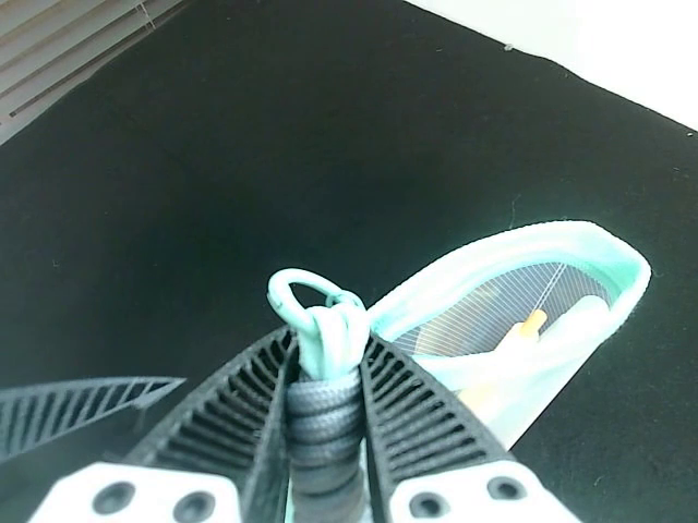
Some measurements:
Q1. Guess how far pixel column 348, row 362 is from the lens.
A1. 10.9cm

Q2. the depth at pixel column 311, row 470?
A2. 10.7cm

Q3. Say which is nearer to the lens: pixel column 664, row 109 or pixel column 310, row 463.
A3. pixel column 310, row 463

